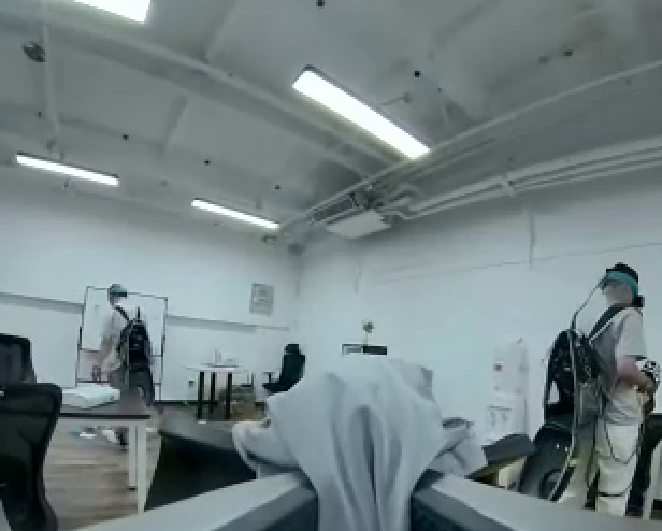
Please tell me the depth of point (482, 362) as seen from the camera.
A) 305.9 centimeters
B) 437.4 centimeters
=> A
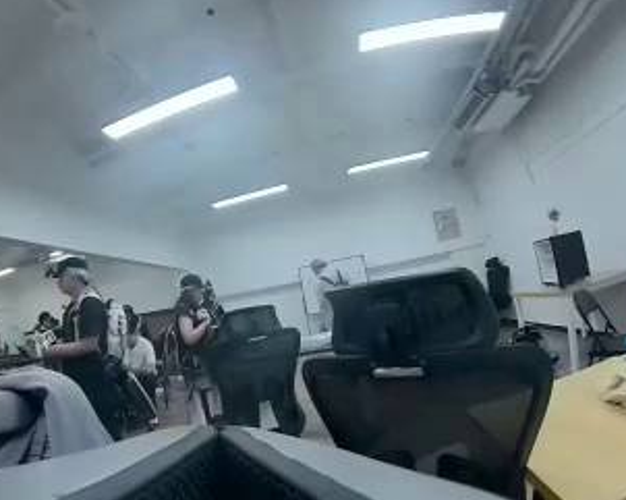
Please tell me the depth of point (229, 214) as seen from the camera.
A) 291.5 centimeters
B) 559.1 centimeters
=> B
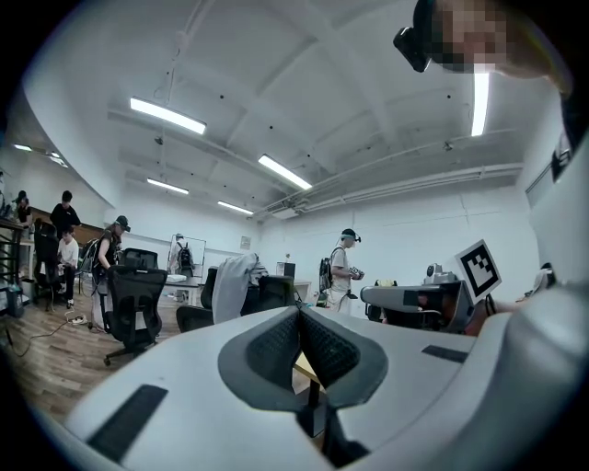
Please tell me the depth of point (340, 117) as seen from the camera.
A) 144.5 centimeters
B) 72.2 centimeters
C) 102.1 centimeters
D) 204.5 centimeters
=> D
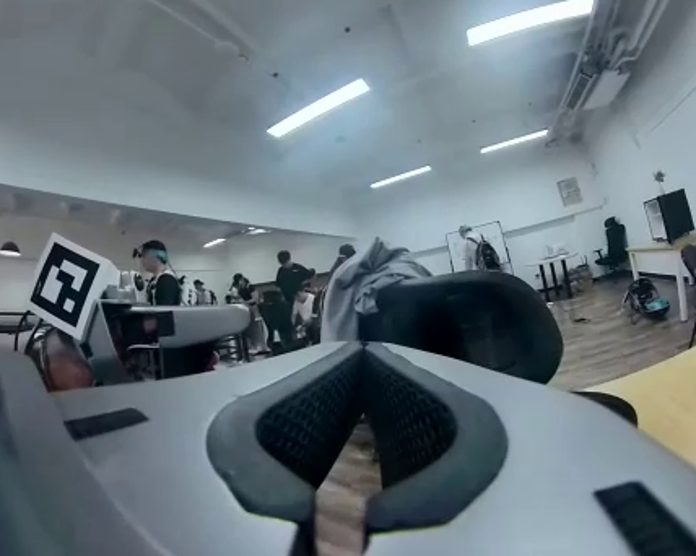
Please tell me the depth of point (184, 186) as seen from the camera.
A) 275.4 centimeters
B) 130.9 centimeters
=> A
